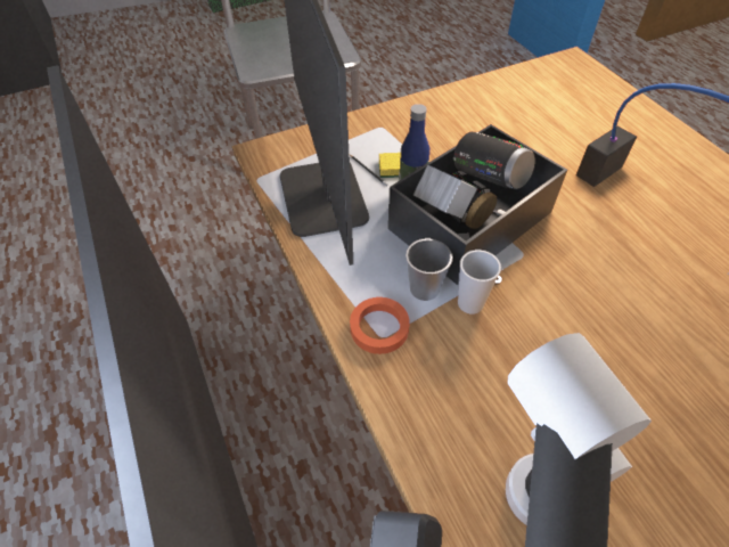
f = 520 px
farther from camera (the monitor seen at (327, 132) vs the box seen at (444, 192)) - the box
the surface at (437, 145) compared to the cup seen at (473, 287), nearer - the cup seen at (473, 287)
Euclidean the monitor seen at (327, 132)–the box seen at (444, 192) - 279 millimeters
the cup seen at (473, 287) to the surface at (423, 152) straight line - 307 millimeters
real distance the surface at (180, 478) to the surface at (386, 246) - 579 millimeters
